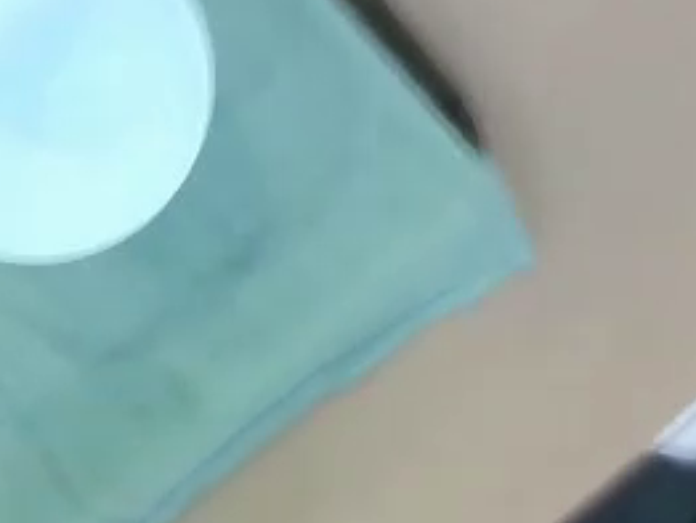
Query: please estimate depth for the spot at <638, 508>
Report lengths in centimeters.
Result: 60.5 cm
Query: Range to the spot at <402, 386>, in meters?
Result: 0.392 m
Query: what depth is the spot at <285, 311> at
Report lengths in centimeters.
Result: 35.7 cm
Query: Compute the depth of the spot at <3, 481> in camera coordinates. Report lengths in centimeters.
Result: 35.8 cm
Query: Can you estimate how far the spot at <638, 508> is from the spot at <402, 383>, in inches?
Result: 11.7 in
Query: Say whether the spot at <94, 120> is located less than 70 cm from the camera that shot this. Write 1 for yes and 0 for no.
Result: 1
